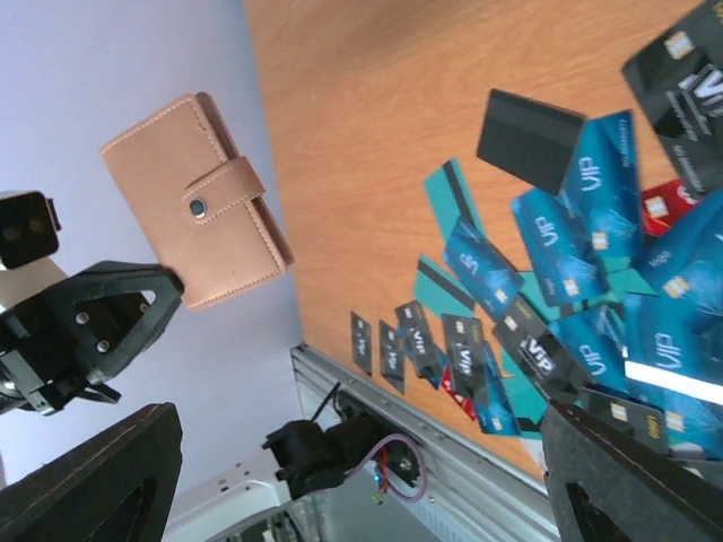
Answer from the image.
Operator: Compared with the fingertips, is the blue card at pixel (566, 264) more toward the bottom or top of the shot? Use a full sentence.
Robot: The blue card at pixel (566, 264) is nearer the top of the shot than the fingertips.
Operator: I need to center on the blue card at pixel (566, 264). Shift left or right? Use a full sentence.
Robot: With respect to the fingers, the blue card at pixel (566, 264) is located on the right.
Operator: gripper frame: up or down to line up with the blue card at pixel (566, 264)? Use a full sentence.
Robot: In the gripper's own frame, pointing straight at the blue card at pixel (566, 264) requires the gripper to move down.
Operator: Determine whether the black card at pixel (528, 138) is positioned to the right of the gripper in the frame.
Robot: yes
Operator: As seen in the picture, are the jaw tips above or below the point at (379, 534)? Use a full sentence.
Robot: In the picture, the jaw tips are above the point at (379, 534).
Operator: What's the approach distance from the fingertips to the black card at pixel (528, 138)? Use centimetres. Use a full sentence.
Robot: In the gripper's forward direction, the gap from the tips to the black card at pixel (528, 138) measures 25.2 centimetres.
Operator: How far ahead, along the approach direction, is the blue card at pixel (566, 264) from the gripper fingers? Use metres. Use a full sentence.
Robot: The forward distance from the fingertips along the gripper's pointing direction to the blue card at pixel (566, 264) is 0.207 metres.
